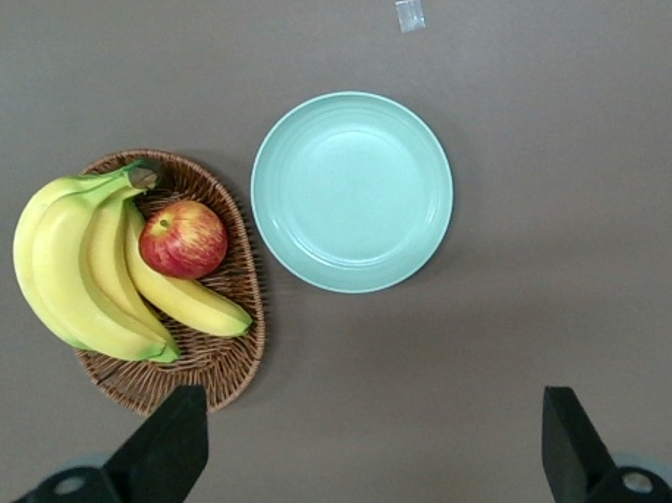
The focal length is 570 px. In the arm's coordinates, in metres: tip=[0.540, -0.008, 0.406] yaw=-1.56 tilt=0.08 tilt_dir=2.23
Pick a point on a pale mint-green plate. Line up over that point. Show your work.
Pale mint-green plate: pixel (351, 176)
Spot straight below the gripper: (427, 192)
Gap right in the picture: about -0.076 m
Gap up in the picture: about 0.015 m
Picture right, in the arm's axes = (cos(yaw), sin(yaw)) = (cos(-1.56), sin(-1.56)) = (0.011, -1.000)
Picture up, in the arm's axes = (-sin(yaw), cos(yaw)) = (1.000, 0.011)
Move = gap right * picture right + gap up * picture up = -0.076 * (0.011, -1.000) + 0.015 * (1.000, 0.011) = (0.014, 0.076) m
Target = tip + move = (0.540, -0.008) + (0.014, 0.076) = (0.554, 0.068) m
Length of the move = sqrt(0.014^2 + 0.076^2) = 0.077 m
Lined up already (within 0.02 m)? 0.077 >= 0.02, so no
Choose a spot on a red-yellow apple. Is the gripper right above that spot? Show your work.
Red-yellow apple: pixel (184, 239)
Spot straight below the gripper: (427, 192)
Gap right in the picture: about -0.220 m
Gap up in the picture: about -0.034 m
Picture right, in the arm's axes = (cos(yaw), sin(yaw)) = (cos(-1.56), sin(-1.56)) = (0.011, -1.000)
Picture up, in the arm's axes = (-sin(yaw), cos(yaw)) = (1.000, 0.011)
Move = gap right * picture right + gap up * picture up = -0.220 * (0.011, -1.000) + (-0.034) * (1.000, 0.011) = (-0.036, 0.220) m
Target = tip + move = (0.540, -0.008) + (-0.036, 0.220) = (0.504, 0.212) m
Length of the move = sqrt((-0.036)^2 + 0.220^2) = 0.223 m
Lined up (within 0.02 m)? 0.223 >= 0.02, so no
